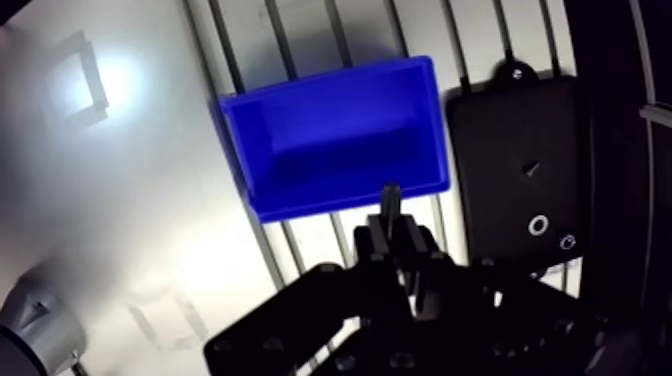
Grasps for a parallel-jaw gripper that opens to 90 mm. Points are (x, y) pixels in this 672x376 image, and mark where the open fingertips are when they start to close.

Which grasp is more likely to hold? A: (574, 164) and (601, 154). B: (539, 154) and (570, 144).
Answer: A

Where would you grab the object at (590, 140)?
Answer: [[577, 171], [600, 164]]

